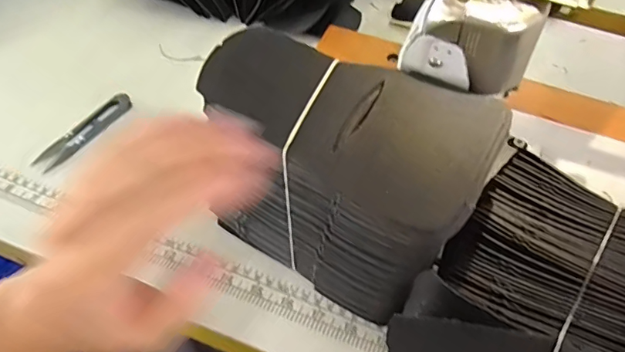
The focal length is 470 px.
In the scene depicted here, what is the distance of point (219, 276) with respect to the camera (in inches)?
13.96

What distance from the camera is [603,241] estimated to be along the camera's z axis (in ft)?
0.872

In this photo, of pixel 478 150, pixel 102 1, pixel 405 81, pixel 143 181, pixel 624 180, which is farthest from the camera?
pixel 102 1

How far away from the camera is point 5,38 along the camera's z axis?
0.529 meters

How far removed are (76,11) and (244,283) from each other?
1.266 ft

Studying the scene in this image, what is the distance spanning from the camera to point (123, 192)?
0.597 feet

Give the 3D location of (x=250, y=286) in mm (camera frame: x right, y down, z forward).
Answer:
(-46, 85, 353)

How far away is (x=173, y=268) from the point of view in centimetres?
37.1

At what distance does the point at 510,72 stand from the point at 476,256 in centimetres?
11.6

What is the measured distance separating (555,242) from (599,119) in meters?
0.222

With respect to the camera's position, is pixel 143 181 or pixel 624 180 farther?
pixel 624 180

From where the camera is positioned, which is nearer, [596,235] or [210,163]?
[210,163]

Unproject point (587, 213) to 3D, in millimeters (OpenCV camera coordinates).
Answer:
(178, 24, 286)

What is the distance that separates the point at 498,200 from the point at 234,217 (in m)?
0.193

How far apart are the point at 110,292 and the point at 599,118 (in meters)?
0.439

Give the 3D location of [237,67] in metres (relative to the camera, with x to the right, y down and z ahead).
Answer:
(-0.045, -0.065, 0.296)

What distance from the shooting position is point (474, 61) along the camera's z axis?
276mm

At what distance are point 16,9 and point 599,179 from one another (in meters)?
0.629

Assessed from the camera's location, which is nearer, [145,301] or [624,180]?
[145,301]

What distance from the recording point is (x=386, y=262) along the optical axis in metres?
0.278

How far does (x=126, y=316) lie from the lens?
197mm

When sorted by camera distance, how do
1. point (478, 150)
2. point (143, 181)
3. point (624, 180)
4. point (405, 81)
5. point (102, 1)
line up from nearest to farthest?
point (143, 181) < point (478, 150) < point (405, 81) < point (624, 180) < point (102, 1)

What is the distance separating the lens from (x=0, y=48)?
51.8cm
